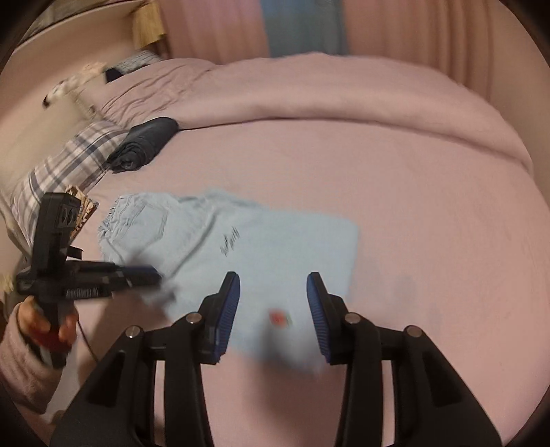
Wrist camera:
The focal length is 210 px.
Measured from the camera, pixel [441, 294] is 0.17 m away.
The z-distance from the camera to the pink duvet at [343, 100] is 0.42 m.
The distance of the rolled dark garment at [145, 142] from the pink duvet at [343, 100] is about 0.54 m.
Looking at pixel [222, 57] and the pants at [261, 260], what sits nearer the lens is the pants at [261, 260].
